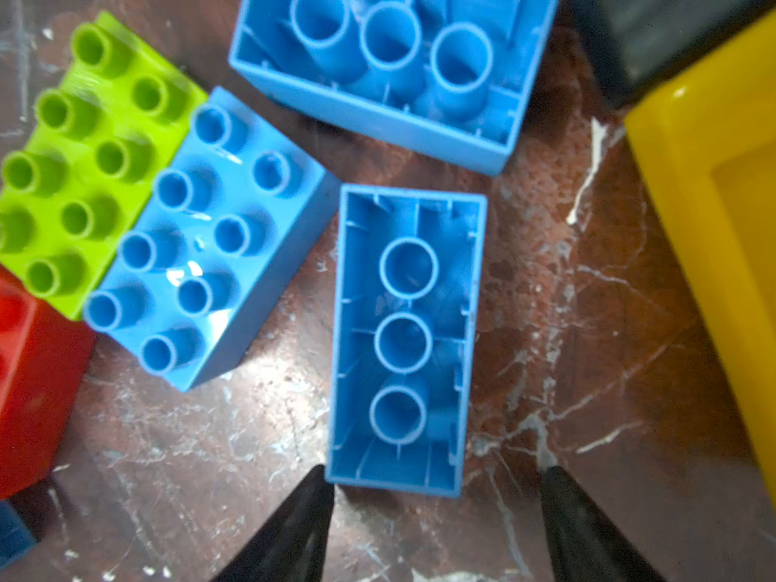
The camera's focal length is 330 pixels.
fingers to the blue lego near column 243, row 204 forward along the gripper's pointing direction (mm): 15
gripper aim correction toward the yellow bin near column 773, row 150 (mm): 51 to the right, 84 up
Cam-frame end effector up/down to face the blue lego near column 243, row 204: up
